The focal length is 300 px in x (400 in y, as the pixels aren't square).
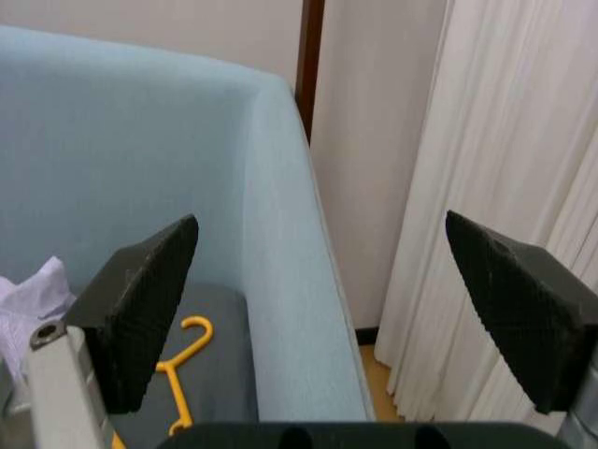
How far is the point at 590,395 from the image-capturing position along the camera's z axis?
2.72 inches

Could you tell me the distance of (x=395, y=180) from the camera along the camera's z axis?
0.986m

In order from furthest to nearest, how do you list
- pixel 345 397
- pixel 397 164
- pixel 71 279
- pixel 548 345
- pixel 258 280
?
pixel 397 164 > pixel 71 279 > pixel 258 280 > pixel 345 397 > pixel 548 345

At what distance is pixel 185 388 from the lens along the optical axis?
1.459 ft

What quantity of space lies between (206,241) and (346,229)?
480 millimetres

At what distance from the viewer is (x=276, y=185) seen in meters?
0.488

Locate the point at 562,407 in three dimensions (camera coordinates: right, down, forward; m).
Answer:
(0.069, 0.035, 0.077)

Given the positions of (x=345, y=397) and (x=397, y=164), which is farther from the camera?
(x=397, y=164)

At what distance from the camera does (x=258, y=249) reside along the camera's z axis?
491mm

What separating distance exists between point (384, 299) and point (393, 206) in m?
0.277

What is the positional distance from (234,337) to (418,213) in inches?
23.98

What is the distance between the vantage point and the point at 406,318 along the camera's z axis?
3.056 ft

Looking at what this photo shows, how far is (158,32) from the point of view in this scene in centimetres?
71.2

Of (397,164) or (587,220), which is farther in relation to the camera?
(397,164)

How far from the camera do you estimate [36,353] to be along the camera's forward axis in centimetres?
6.4

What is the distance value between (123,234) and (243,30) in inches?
18.17

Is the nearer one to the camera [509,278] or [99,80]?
[509,278]

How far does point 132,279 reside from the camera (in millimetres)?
83

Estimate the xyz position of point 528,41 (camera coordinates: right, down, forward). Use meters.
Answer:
(0.470, -0.278, 0.600)

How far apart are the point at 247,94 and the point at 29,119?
411mm

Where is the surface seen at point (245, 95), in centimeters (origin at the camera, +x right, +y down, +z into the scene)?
(-10.6, -20.8, 64.7)

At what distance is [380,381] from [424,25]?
85.4 centimetres

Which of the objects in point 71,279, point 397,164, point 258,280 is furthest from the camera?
point 397,164
